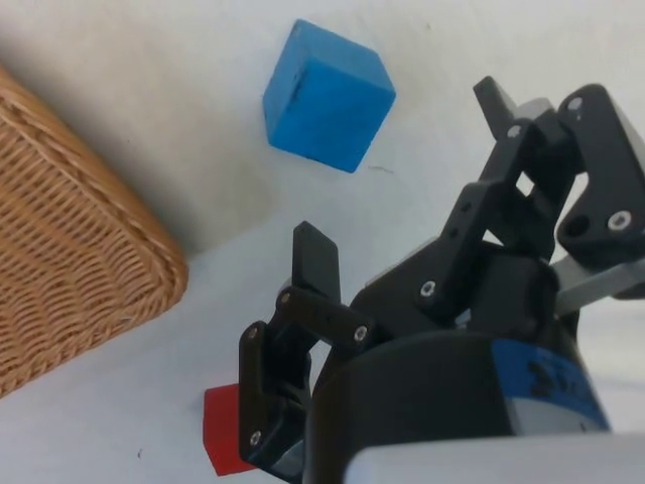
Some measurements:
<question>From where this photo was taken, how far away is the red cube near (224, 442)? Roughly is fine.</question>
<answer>461 mm</answer>
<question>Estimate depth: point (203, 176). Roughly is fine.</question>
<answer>369 mm</answer>
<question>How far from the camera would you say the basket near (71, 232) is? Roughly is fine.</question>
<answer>364 mm</answer>
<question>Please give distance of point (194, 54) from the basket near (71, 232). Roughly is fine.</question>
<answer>129 mm</answer>
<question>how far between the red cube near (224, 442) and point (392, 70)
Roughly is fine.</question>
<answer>294 mm</answer>
